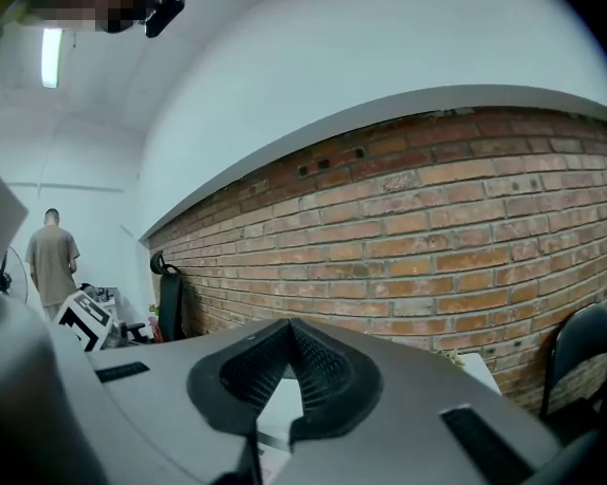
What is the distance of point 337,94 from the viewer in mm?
318

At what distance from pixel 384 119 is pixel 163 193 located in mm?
1298

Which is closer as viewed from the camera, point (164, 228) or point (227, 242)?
point (227, 242)

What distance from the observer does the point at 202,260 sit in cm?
87.1

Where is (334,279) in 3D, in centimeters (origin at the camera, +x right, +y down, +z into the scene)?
(9.9, 11.7, 49.6)

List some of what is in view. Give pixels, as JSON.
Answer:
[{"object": "person", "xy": [52, 260]}]

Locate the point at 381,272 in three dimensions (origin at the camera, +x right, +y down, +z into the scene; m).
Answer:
(0.222, 0.084, 0.431)

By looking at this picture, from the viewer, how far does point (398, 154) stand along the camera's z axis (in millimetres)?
395

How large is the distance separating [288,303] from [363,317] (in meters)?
0.27

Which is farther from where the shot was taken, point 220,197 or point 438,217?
point 220,197

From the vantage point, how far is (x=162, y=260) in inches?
34.21

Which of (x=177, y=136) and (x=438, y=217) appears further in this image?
(x=177, y=136)

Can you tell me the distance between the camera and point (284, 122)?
393 millimetres

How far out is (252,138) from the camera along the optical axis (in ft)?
1.48

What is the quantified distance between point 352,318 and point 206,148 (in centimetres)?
88.3

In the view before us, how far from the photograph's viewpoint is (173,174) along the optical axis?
2.475ft

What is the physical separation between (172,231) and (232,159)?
1.08 metres

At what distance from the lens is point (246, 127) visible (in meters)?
0.46
